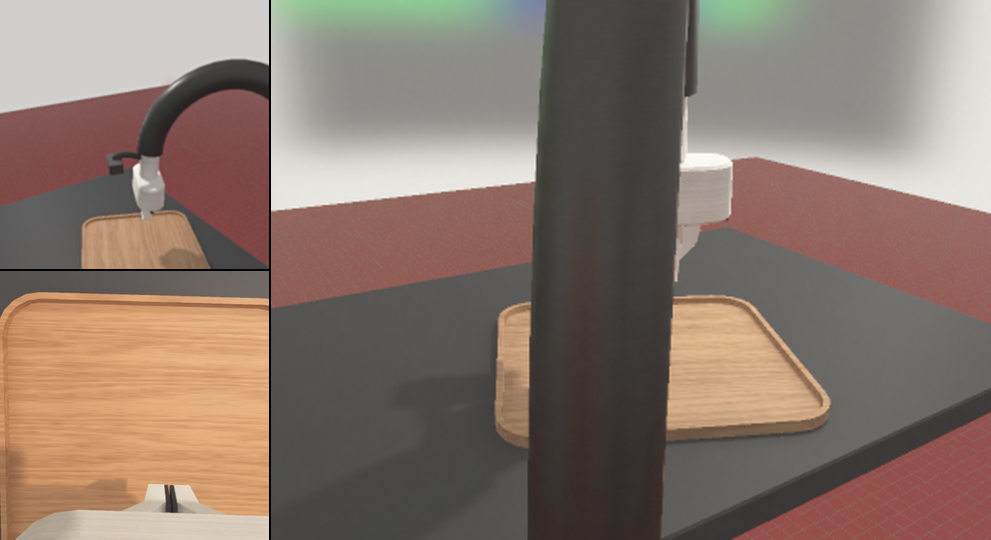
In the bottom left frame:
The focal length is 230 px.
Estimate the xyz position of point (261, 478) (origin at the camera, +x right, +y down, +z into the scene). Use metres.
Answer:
(0.132, 0.075, 0.231)

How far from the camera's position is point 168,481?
235 mm

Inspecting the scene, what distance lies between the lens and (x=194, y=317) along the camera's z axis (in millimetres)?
223

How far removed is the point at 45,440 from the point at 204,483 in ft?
0.552

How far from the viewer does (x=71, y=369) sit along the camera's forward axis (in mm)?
232

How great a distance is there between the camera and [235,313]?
221 millimetres

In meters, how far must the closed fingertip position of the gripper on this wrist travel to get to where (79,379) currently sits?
0.144

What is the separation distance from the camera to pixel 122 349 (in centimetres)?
22.8

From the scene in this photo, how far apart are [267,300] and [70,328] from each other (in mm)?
190

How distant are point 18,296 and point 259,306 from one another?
9.25 inches

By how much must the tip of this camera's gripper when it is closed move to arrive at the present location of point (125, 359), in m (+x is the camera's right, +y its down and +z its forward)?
(-0.030, -0.105, 0.085)

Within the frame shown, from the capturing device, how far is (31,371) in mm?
233

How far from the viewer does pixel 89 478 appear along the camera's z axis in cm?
23.9

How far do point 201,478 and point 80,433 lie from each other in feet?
0.431

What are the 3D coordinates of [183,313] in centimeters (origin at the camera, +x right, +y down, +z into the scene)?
(4.8, -9.0, 22.3)

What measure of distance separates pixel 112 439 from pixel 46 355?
0.105 metres

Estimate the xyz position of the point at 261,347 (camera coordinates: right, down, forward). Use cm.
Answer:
(12.6, -5.8, 22.2)

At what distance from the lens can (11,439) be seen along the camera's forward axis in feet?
0.785

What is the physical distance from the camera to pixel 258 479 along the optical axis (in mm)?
231
